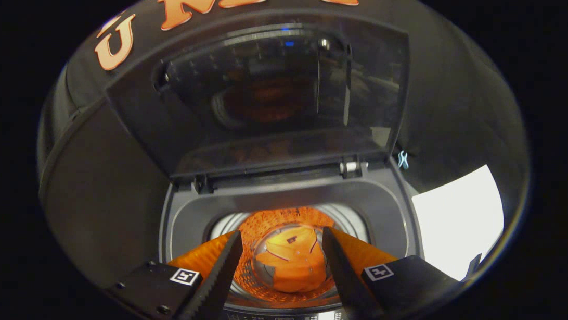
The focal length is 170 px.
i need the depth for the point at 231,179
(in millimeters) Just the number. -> 277
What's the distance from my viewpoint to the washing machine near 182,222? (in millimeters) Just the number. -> 228
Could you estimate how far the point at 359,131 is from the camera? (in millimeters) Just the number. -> 224
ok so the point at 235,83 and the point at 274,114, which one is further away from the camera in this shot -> point at 274,114
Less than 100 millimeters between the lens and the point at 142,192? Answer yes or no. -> no
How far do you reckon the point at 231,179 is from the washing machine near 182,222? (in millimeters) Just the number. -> 127
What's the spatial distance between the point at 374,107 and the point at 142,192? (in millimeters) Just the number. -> 390
